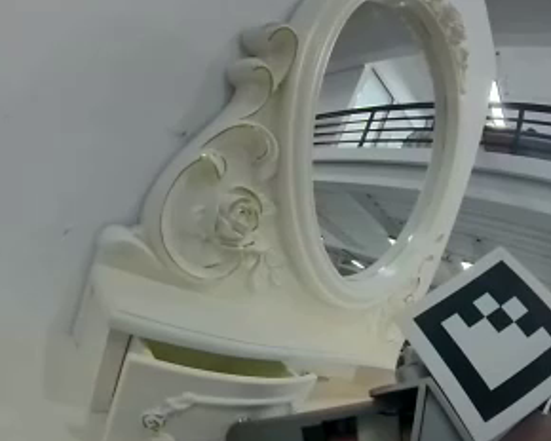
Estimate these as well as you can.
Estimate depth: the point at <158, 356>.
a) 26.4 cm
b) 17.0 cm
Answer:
b
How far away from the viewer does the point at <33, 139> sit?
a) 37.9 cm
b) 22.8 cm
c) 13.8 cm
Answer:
b
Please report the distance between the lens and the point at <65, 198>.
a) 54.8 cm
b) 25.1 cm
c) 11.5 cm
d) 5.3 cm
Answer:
b
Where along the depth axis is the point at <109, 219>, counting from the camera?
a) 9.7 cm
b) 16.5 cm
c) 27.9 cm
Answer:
c
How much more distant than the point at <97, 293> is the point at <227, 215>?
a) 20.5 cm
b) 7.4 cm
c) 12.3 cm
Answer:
c
